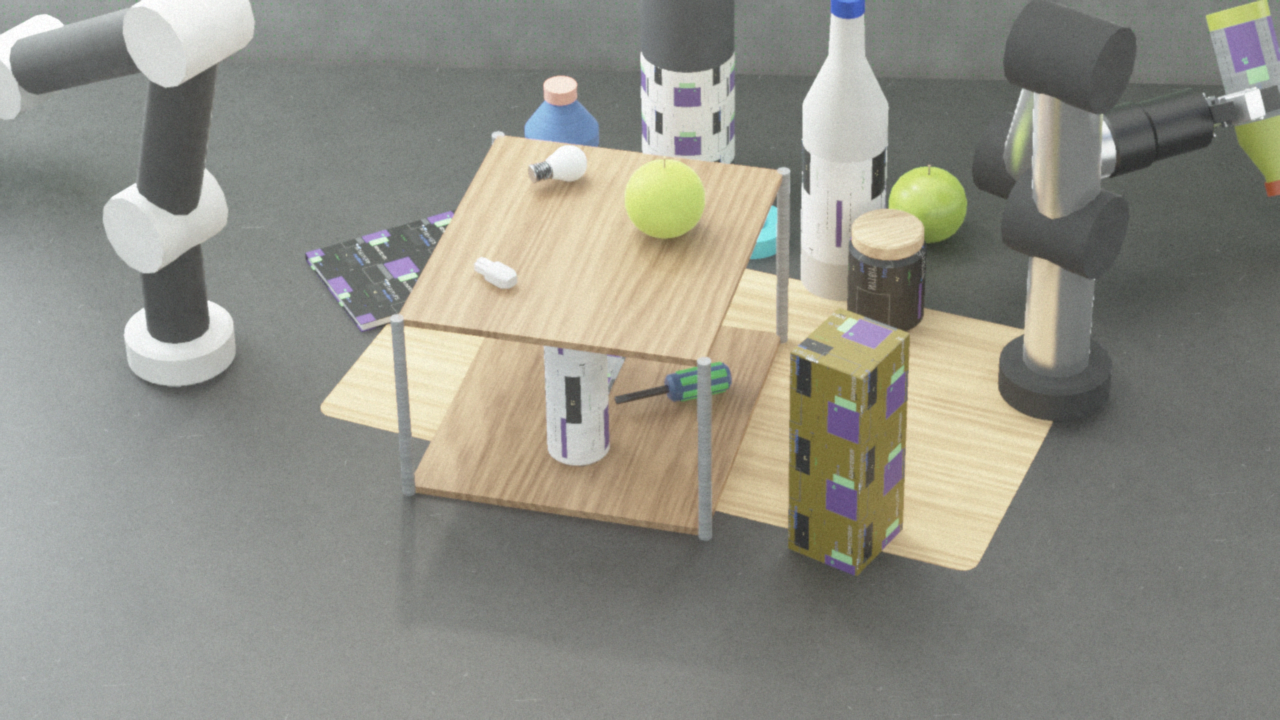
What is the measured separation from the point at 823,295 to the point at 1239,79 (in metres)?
0.432

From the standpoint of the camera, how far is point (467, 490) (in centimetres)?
288.1

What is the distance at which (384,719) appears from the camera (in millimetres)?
2659

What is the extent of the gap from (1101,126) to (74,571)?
3.047 ft

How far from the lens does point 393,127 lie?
337.1cm

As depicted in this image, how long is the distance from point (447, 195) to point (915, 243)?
502mm

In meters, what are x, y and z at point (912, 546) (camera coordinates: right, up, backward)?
(0.227, -0.155, -2.821)

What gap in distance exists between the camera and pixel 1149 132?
3.077 m

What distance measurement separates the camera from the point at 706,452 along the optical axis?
109.40 inches

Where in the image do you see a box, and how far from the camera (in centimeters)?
[847,440], 271.6 centimeters

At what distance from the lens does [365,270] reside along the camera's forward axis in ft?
10.334

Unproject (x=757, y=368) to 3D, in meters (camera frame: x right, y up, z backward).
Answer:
(0.105, -0.008, -3.017)

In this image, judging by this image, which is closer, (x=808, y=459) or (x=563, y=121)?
(x=808, y=459)

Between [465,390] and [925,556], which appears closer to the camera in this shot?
[925,556]

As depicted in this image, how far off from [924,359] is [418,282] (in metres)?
0.490

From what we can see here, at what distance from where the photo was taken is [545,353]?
2.852 metres

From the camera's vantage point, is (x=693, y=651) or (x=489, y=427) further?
(x=489, y=427)

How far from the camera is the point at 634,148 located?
10.931ft

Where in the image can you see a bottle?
(840, 153)
